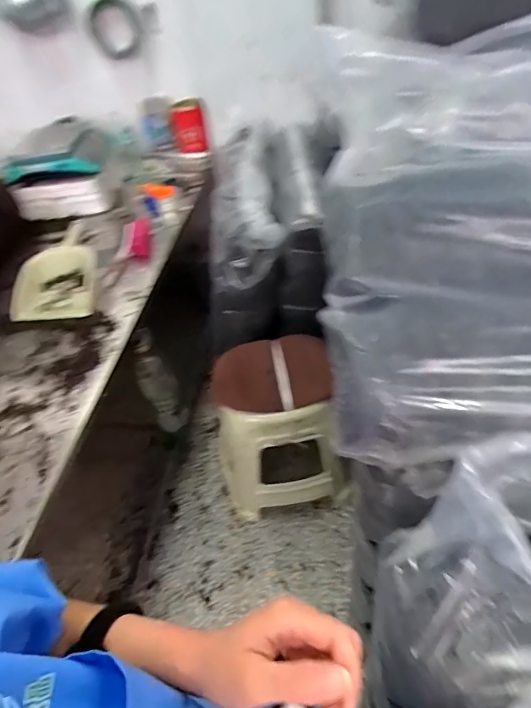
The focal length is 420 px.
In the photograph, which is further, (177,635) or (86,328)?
(86,328)

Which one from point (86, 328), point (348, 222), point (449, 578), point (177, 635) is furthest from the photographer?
point (86, 328)

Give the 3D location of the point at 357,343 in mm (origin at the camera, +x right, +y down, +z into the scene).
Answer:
(121, -14, 549)

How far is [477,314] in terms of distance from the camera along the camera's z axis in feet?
1.781

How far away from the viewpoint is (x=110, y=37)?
5.222 feet

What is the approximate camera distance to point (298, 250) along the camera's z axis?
1298mm

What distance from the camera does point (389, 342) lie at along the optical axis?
54.5cm

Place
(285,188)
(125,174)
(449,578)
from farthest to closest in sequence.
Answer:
(125,174), (285,188), (449,578)

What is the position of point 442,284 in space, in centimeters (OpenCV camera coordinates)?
(23.8, -9.3, 56.0)

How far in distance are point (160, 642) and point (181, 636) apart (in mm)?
15

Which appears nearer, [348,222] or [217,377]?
[348,222]

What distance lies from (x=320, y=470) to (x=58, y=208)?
1.571 meters

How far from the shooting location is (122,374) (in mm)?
1334

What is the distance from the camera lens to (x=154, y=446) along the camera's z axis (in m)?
1.750

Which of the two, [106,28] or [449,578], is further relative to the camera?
[106,28]

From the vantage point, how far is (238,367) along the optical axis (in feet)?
4.443

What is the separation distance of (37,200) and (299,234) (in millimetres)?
1239

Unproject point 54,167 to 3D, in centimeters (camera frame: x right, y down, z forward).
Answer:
(-83.1, -73.4, 164.3)

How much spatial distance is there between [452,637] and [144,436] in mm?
1487

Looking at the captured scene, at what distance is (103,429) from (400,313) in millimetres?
1554

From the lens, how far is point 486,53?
0.621m

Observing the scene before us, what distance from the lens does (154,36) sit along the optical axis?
1571 mm

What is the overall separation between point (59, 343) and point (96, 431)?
72.3cm
